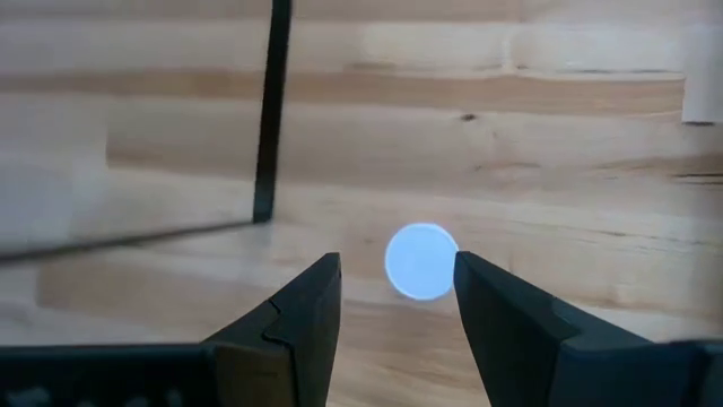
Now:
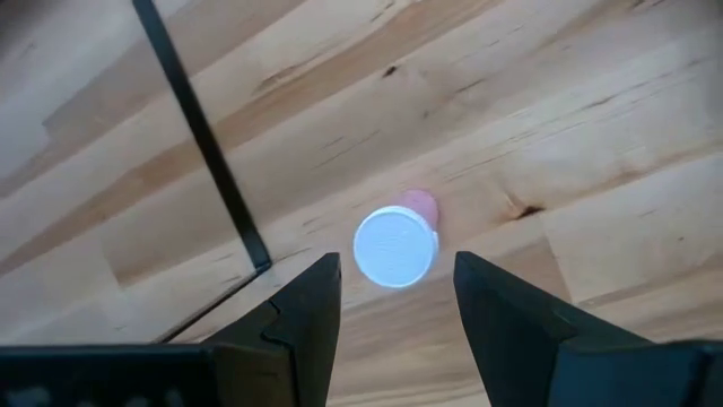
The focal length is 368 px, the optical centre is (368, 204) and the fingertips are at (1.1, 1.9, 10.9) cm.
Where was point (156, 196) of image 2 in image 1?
[196, 103]
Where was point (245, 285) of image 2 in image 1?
[233, 226]
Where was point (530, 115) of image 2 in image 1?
[558, 215]
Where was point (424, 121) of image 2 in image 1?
[472, 173]
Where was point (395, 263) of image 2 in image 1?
[418, 276]
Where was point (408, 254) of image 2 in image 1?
[430, 273]
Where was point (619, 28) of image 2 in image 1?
[655, 186]
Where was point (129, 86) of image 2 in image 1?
out of view
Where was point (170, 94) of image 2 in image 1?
[266, 24]
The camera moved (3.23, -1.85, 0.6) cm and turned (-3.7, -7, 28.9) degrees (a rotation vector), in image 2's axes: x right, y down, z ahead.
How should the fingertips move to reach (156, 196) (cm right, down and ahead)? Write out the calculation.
Match in image 1: (196, 103)
Lens distortion: small
Corrected for the turn = (196, 103) rotated by (3.7, 7, -28.9) degrees = (213, 166)
Shift in x = 213 - 156 = 57 px
Pixels from centre = 213 - 368 = -155 px
Depth = (focal length * move right - pixels from centre * move ahead) / shift = (368 * 3.23 - (-155) * 0.6) / 57 = (1188.64 - (-93)) / 57 = 1281.64 / 57 = 22.5 cm
Right of the camera = (x - centre x) * depth / focal length = (156 - 368) * 22.5 / 368 = -13.0 cm
Down from the camera = (y - centre y) * depth / focal length = (196 - 204) * 22.5 / 368 = -0.5 cm
Offset = (right, down, depth) - fingertips = (-13.0, -0.5, 22.5) - (1.1, 1.9, 10.9) = (-14.1, -2.4, 11.6) cm
Is that point where the fingertips would close? no
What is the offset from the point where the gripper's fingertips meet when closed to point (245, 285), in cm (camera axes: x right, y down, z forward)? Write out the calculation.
Match in image 1: (233, 226)
Lens distortion: small
Corrected for the turn = (233, 226) rotated by (3.7, 7, -28.9) degrees = (301, 252)
Shift in x = 301 - 245 = 56 px
Pixels from centre = 301 - 368 = -67 px
Depth = (focal length * move right - pixels from centre * move ahead) / shift = (368 * 3.23 - (-67) * 0.6) / 56 = (1188.64 - (-40.2)) / 56 = 1228.84 / 56 = 21.9 cm
Right of the camera = (x - centre x) * depth / focal length = (245 - 368) * 21.9 / 368 = -7.3 cm
Down from the camera = (y - centre y) * depth / focal length = (285 - 204) * 21.9 / 368 = 4.8 cm
Offset = (right, down, depth) - fingertips = (-7.3, 4.8, 21.9) - (1.1, 1.9, 10.9) = (-8.4, 2.9, 11.0) cm
Is that point where the fingertips would close? no
